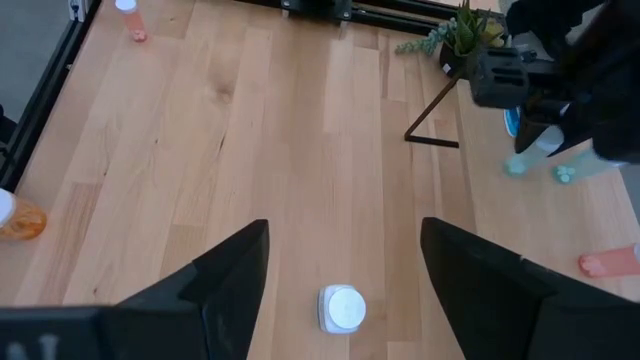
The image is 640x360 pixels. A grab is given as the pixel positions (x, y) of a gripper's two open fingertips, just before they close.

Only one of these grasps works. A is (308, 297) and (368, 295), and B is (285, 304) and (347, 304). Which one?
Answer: A

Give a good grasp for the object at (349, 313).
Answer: [[336, 276], [341, 342]]

